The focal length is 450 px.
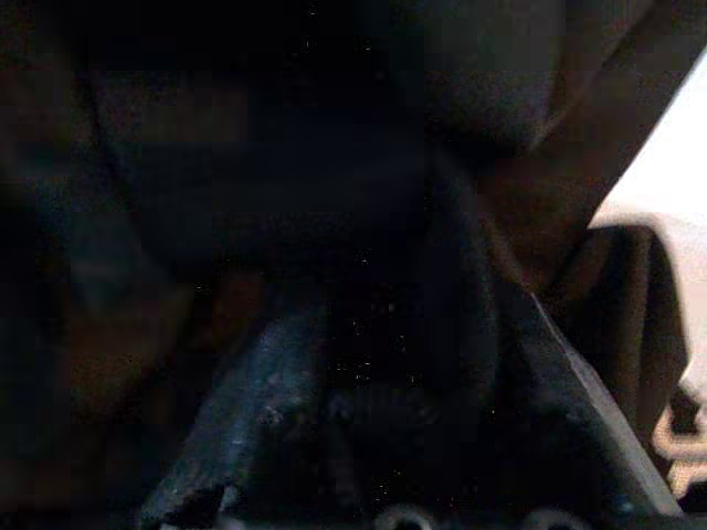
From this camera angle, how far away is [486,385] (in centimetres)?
5.8

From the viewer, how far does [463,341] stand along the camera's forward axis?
61 mm

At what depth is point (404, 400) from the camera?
58 millimetres

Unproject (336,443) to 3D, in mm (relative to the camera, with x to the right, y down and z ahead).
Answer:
(-2, 23, 56)

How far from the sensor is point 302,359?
0.061 meters

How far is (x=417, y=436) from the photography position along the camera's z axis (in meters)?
0.059

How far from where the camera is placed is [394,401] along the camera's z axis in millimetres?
58

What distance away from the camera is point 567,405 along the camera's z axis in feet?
0.190

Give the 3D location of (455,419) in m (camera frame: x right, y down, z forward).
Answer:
(0.013, 0.021, 0.060)

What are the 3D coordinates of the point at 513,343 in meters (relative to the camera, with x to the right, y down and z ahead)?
(0.022, 0.012, 0.062)

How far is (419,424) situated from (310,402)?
15 millimetres

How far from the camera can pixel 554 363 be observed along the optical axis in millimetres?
60

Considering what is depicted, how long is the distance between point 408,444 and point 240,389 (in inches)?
0.92

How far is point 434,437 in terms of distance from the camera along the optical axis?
6.1cm

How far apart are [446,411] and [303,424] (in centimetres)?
1.9

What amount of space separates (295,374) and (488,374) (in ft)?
0.082
